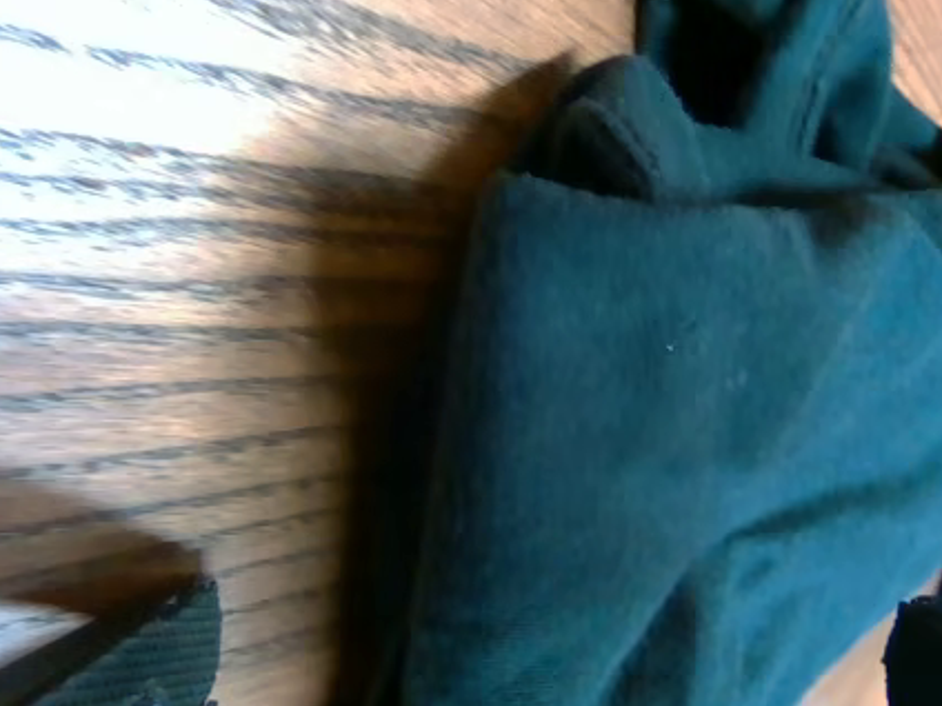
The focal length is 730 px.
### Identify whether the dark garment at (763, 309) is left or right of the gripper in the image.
I'm going with right.

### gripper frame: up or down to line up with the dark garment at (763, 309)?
The gripper should go up.

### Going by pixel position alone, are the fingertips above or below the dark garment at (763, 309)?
In the photo, the fingertips are below the dark garment at (763, 309).

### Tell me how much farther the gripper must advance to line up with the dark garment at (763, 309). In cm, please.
Close to 0.9 centimetres.

